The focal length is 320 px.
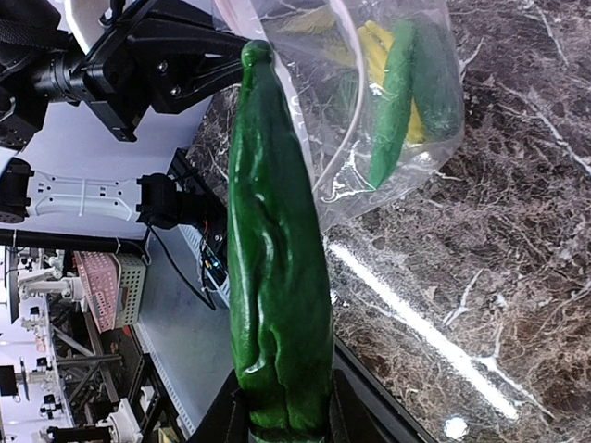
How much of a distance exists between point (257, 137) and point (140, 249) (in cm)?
83.3

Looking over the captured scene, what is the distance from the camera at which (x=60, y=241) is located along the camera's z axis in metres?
0.619

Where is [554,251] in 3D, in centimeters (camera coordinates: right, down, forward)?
(25.0, 2.9, 23.6)

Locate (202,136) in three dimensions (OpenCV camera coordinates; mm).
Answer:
(-201, -184, 652)

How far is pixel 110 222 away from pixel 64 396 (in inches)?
111.61

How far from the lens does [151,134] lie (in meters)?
0.655

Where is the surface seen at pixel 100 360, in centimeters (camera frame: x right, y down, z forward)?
(-211.3, 151.2, 277.6)

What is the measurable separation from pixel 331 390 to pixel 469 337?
0.932 ft

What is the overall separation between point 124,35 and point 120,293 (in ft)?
2.478

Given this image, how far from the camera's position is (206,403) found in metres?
0.563

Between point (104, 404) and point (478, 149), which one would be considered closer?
point (478, 149)

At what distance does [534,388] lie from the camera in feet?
0.742

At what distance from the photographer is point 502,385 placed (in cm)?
24.9

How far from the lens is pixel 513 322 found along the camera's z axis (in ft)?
0.835

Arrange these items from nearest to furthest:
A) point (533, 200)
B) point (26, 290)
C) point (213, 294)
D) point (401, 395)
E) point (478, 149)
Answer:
point (533, 200), point (478, 149), point (401, 395), point (213, 294), point (26, 290)

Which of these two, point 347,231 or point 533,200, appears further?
point 347,231

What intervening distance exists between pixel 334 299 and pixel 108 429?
856 mm

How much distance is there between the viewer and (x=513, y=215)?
0.875 ft

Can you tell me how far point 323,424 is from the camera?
63 mm

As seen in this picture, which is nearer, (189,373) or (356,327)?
(356,327)

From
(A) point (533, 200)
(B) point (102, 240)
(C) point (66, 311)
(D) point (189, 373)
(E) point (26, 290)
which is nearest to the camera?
(A) point (533, 200)

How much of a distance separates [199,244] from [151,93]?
18.48 inches

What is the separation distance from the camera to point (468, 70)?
0.991ft
